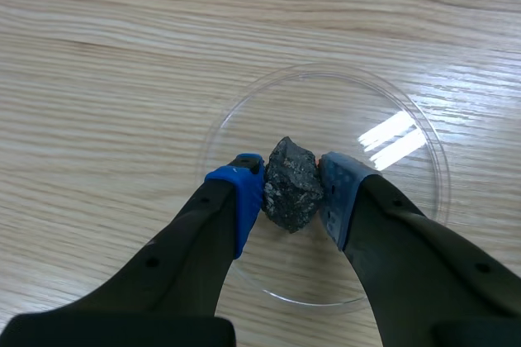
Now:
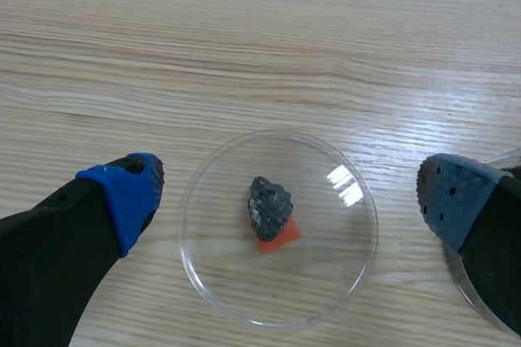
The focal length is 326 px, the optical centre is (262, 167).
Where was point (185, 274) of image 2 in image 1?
hidden
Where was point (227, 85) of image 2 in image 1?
[261, 7]
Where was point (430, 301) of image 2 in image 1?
hidden
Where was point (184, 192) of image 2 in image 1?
[204, 139]
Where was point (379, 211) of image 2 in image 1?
[452, 172]
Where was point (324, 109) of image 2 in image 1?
[386, 39]
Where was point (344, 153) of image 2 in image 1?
[410, 96]
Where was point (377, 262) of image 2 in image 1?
hidden
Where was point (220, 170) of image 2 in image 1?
[249, 113]
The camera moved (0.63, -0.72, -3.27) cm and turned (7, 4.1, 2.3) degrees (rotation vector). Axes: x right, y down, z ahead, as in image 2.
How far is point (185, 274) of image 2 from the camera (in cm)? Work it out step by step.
In image 1: hidden, so can't triangulate
Depth by eye: about 16.0 cm
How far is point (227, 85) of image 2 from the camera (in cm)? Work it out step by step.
In image 1: (261, 7)
Lens distortion: small
Corrected for the turn = (261, 7) rotated by (-7, -4.1, -2.3) degrees = (233, 54)
Disparity in y = 54 - 85 = -31 px
Pixels from centre = 54 - 167 = -113 px
Depth = (focal length * move down - pixels from centre * move ahead) / disparity = (326 * (-0.72) - (-113) * (-3.27)) / (-31) = (-234.72 - 369.51) / (-31) = -604.23 / (-31) = 19.5 cm
